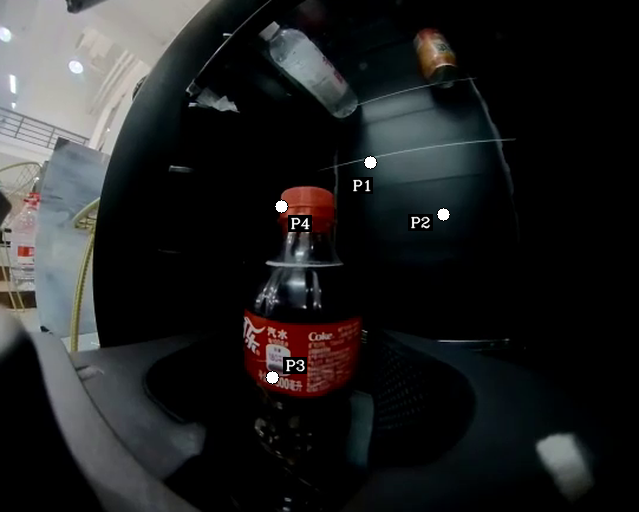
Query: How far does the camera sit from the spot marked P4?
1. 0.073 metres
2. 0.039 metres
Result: 1.
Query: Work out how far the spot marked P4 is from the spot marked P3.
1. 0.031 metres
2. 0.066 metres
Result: 2.
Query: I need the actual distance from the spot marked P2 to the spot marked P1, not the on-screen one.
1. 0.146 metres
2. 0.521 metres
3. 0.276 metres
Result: 1.
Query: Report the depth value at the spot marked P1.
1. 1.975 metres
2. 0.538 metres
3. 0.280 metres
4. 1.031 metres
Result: 3.
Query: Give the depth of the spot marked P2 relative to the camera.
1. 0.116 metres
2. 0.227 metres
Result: 2.
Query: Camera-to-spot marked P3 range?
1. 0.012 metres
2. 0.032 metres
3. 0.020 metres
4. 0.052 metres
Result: 4.
